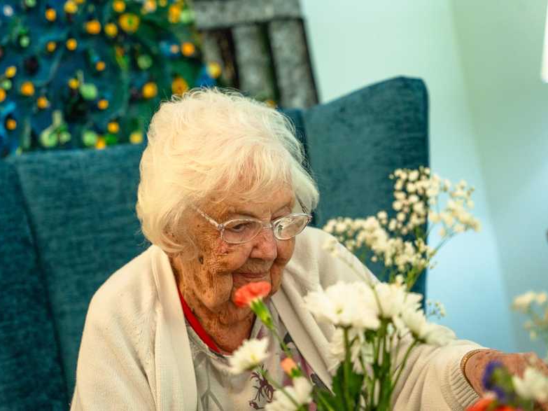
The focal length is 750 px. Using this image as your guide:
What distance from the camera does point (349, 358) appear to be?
75cm

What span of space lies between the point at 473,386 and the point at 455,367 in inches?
1.9

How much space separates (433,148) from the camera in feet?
9.59

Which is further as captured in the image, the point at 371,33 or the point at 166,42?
the point at 371,33

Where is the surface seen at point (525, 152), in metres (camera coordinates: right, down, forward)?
(0.91, -0.19, 2.71)

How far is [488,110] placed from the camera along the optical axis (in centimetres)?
288

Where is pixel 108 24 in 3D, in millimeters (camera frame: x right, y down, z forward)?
(-526, -575, 2373)

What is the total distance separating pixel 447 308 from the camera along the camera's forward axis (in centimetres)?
285

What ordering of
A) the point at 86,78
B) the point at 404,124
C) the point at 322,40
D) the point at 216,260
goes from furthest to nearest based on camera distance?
the point at 322,40, the point at 86,78, the point at 404,124, the point at 216,260

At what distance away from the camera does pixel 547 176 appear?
2.62 m

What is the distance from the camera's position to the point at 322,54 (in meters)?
2.78

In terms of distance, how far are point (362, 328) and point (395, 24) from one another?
2409 millimetres

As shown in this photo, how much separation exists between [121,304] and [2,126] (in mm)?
1054

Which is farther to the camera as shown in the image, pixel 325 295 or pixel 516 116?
pixel 516 116

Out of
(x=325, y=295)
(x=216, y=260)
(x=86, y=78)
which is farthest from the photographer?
(x=86, y=78)

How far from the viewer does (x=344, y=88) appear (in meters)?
2.81

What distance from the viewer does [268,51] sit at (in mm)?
2627

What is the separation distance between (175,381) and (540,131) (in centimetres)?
181

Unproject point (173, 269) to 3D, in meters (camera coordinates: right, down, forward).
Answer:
(-0.19, 0.12, 1.45)

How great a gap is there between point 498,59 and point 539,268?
787mm

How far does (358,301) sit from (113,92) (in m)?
1.82

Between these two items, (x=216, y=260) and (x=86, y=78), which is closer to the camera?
(x=216, y=260)

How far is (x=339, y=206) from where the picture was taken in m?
1.95
